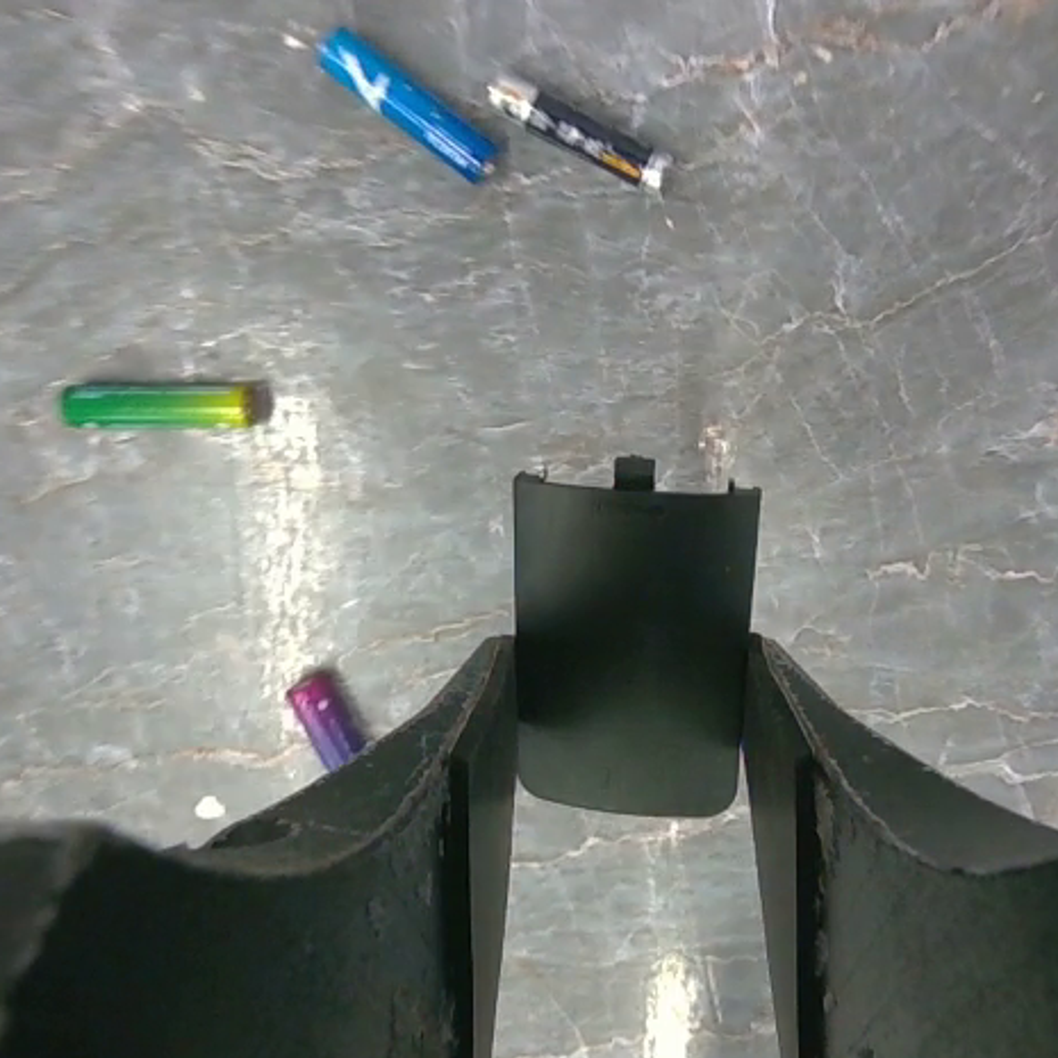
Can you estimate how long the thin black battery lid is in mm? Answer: 58
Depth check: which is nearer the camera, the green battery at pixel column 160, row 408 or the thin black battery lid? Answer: thin black battery lid
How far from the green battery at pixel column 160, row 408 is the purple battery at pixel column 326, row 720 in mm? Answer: 86
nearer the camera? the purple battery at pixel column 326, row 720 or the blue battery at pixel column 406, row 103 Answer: blue battery
